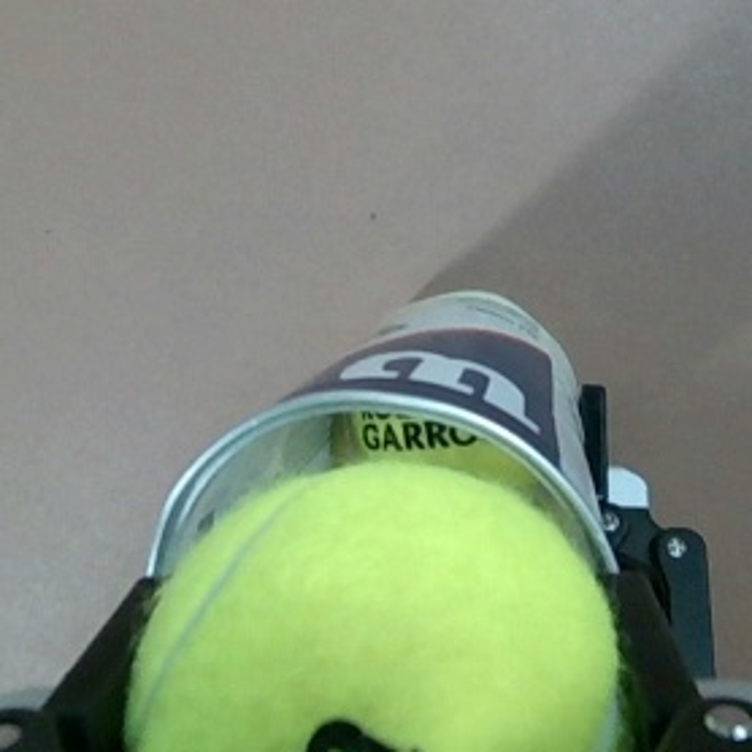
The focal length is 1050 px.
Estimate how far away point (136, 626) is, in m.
0.14
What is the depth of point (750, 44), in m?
0.36
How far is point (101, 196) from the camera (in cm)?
37.3
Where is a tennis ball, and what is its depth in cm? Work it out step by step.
Position in the image: (380, 674)
Edges: (133, 669), (618, 669)
Span in pixels = 618 - 133 = 485 px
True span ≈ 5.6 cm
Distance from the camera = focal length × true span / span in pixels = 1050 × 5.6 / 485 = 12.1 cm
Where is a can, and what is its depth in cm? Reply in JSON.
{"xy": [458, 363], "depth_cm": 21.1}
